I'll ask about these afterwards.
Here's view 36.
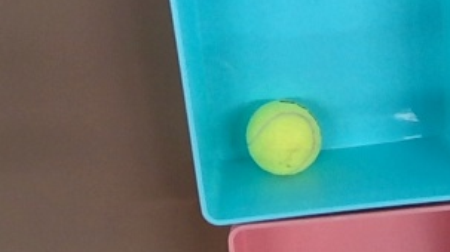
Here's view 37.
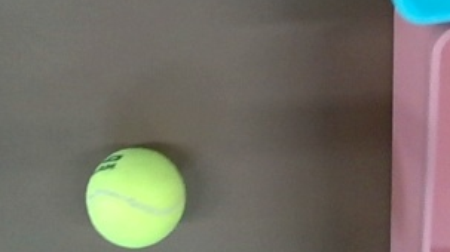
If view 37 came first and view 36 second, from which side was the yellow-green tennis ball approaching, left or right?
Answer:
left
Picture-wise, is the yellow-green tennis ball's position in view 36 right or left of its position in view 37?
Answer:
right
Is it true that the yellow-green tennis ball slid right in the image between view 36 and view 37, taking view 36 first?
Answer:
no
